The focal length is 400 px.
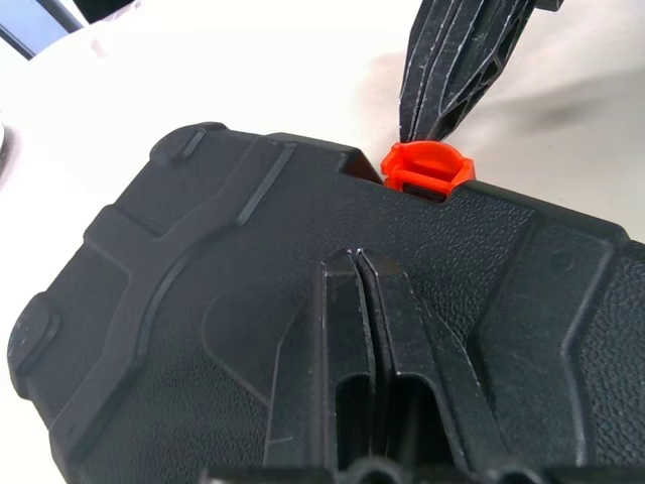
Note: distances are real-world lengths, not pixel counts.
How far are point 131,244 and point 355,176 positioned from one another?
0.088 m

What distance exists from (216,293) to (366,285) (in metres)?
0.059

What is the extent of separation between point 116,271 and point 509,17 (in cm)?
16.4

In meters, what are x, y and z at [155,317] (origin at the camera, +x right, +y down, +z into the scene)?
(-0.054, 0.024, 0.128)

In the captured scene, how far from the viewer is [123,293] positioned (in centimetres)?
14.1

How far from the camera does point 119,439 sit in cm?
11.5

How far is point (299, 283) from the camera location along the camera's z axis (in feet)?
0.373

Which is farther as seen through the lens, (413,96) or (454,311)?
(413,96)

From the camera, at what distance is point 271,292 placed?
115mm

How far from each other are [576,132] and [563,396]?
0.392ft

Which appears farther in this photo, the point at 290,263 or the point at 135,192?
the point at 135,192

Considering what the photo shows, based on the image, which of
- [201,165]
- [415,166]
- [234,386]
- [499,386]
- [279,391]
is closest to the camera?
[279,391]

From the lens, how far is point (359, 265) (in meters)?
0.093

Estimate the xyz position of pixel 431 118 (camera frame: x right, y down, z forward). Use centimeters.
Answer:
(3.8, -4.3, 13.7)

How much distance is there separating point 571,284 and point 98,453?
0.137 meters

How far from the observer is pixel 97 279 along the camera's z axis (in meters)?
0.155

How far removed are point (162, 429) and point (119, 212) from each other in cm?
9.6

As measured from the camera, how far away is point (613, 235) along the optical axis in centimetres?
9.2

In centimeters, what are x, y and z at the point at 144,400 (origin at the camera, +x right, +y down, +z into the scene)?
(-5.2, 4.7, 11.6)

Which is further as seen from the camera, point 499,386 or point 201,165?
point 201,165

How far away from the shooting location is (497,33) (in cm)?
12.6

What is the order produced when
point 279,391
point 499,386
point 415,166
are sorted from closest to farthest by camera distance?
point 279,391 < point 499,386 < point 415,166

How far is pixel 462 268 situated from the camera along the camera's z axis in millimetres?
100
